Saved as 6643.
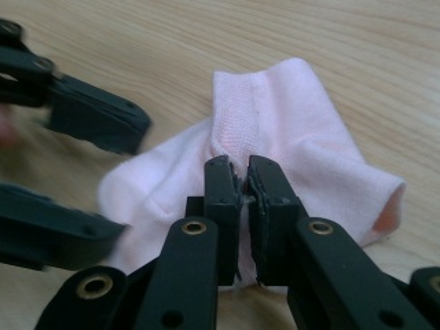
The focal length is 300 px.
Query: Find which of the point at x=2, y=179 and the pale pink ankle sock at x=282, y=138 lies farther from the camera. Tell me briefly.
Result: The point at x=2, y=179 is farther.
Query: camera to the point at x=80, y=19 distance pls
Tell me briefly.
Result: Approximately 20.9 cm.
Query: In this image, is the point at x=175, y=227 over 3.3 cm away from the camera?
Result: Yes
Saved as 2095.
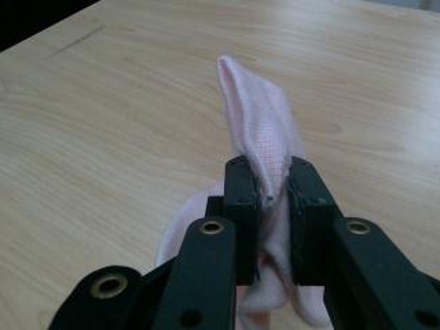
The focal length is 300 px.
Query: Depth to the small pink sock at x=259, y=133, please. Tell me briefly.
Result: 10.3 cm.
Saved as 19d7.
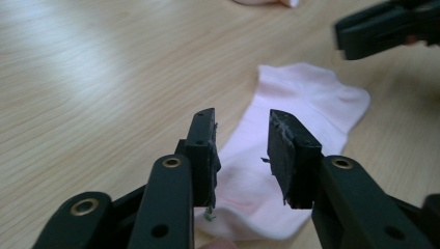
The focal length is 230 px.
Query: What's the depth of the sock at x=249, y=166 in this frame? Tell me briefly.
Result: It's about 15.3 cm away.
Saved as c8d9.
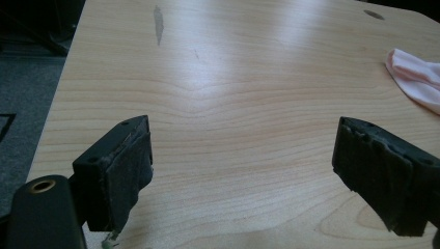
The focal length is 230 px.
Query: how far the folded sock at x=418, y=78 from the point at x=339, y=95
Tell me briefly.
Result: Best guess: 13.4 cm.
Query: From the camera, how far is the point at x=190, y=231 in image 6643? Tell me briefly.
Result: About 6.6 cm.
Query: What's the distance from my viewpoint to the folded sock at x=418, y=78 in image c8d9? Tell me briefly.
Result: 27.3 cm, roughly.
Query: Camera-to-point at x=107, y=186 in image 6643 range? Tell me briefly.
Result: Looks like 10.5 cm.
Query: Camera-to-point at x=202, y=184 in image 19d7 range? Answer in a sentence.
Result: The camera is 7.8 cm from the point at x=202, y=184 in image 19d7.
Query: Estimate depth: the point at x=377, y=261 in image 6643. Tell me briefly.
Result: Depth: 9.8 cm.
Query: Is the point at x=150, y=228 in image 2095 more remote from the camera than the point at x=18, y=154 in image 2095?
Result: No
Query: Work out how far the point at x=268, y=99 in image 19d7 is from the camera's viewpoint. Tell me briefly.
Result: 19.5 cm or so.
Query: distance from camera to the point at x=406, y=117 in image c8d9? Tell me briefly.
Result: It's roughly 22.8 cm from the lens.
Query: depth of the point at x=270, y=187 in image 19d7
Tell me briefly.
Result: That's 14.5 cm.
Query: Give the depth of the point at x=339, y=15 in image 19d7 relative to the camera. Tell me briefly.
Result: It's about 31.1 cm away.
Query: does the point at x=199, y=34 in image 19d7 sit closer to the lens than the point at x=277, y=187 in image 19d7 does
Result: No
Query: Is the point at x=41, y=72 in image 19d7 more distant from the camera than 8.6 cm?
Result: Yes
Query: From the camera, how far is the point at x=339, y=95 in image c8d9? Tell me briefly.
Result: 22.6 cm or so.
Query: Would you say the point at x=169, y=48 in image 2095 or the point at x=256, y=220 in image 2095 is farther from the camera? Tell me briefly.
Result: The point at x=169, y=48 in image 2095 is the farther one.
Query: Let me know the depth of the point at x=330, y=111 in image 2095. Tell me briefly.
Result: Roughly 25.6 cm.
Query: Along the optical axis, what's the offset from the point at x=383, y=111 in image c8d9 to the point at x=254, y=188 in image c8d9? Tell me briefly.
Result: I'd say -9.2 cm.
